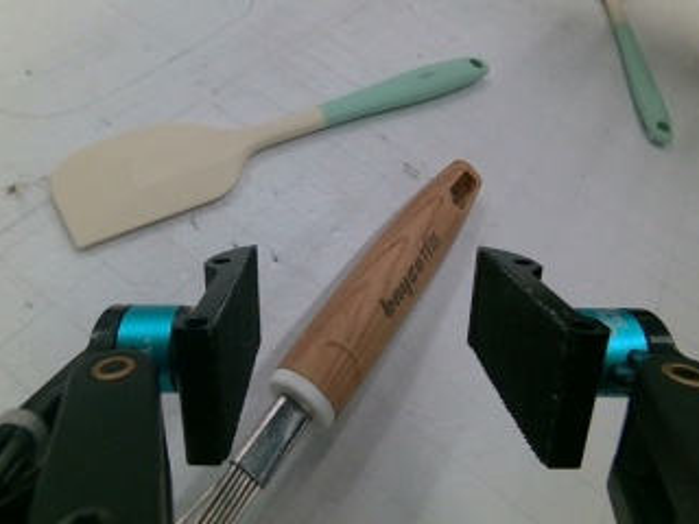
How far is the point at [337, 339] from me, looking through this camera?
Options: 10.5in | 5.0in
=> 5.0in
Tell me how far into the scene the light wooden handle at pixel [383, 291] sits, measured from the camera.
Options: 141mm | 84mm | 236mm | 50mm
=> 141mm
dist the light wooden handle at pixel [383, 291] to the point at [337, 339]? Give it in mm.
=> 22mm
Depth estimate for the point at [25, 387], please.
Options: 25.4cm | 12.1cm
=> 12.1cm
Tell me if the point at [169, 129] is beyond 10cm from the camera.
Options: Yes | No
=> Yes
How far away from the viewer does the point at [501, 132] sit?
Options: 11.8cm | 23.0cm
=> 23.0cm
